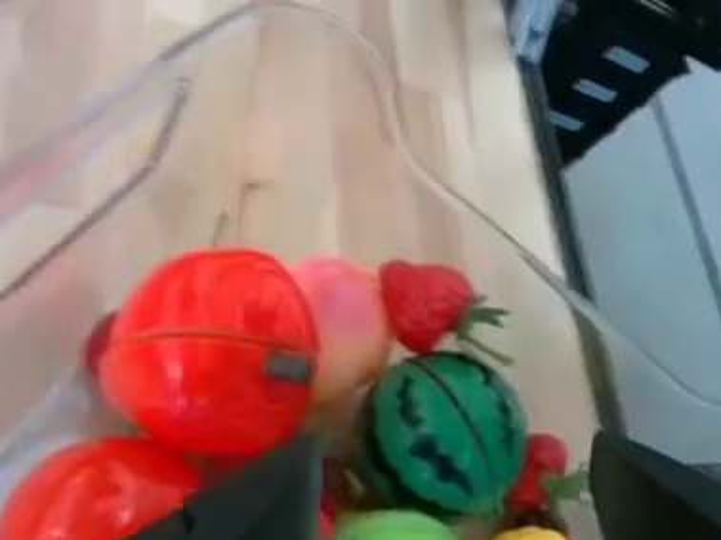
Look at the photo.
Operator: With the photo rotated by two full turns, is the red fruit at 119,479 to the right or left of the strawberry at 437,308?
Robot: Left
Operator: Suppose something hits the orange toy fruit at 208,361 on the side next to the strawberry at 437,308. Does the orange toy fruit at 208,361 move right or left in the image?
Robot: Left
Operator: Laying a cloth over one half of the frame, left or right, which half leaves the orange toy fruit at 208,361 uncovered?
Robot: Right
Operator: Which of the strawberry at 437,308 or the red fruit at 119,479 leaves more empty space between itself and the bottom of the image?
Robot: The strawberry
